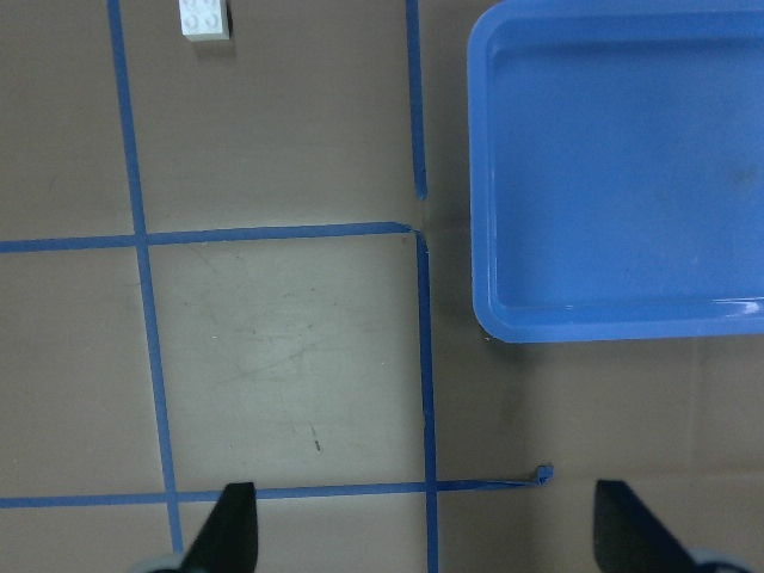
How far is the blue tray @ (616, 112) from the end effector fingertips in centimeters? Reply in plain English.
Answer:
approx 40.2 centimetres
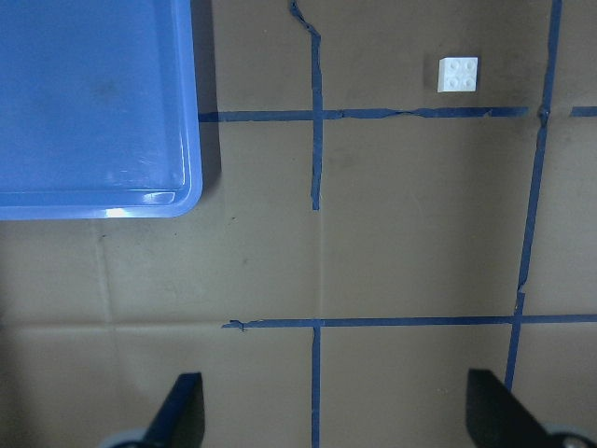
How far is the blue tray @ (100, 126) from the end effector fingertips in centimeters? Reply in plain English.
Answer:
approx 40.3 centimetres
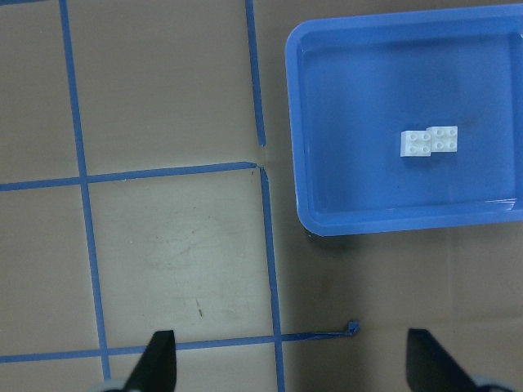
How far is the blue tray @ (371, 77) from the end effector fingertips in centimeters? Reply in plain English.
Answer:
approx 41.5 centimetres
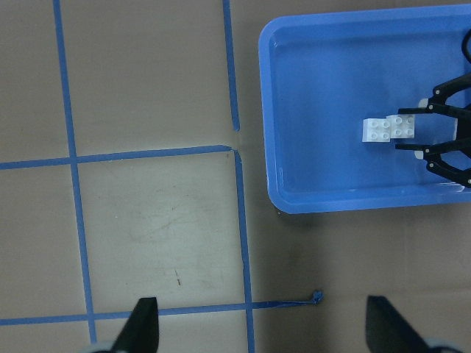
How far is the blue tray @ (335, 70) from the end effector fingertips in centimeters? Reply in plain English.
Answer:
approx 40.9 centimetres
